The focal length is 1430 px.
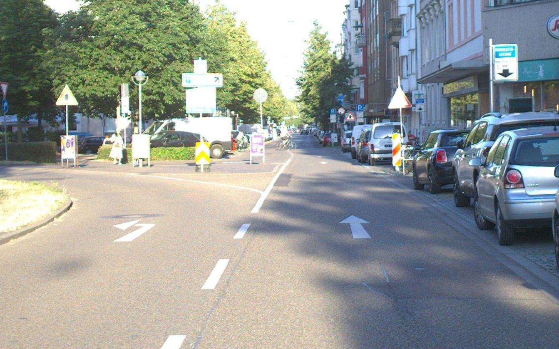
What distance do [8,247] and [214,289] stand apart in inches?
249

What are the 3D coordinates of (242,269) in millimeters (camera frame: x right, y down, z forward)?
(-404, 1048, 15897)

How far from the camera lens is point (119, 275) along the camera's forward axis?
15.5 m

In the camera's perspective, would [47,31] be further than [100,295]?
Yes

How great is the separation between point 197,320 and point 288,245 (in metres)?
7.33

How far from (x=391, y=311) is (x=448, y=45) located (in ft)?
212

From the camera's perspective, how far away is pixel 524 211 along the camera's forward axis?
17532 mm

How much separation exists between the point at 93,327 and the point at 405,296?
10.6 ft

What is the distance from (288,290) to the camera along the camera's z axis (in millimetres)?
13837

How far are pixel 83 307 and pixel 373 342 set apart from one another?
330cm

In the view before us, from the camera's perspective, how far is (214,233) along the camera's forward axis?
21.6 m

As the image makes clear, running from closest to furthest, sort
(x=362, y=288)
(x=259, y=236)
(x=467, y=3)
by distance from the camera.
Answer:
(x=362, y=288), (x=259, y=236), (x=467, y=3)

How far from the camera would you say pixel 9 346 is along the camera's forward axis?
1039cm

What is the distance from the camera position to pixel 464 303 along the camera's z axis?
12.8 metres

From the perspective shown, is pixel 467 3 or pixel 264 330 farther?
pixel 467 3

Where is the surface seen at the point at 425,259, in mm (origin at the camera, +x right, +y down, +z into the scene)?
(1732, 1001, 16910)

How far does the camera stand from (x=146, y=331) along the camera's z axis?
11.0m

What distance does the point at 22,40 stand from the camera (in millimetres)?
77451

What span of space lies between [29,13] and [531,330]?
70.9 m

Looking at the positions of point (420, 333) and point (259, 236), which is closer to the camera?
point (420, 333)

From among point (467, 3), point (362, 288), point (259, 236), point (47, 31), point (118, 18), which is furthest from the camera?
point (47, 31)

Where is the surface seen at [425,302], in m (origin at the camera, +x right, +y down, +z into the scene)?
(1.32, 1.15, 12.92)

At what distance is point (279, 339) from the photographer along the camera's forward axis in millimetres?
10651
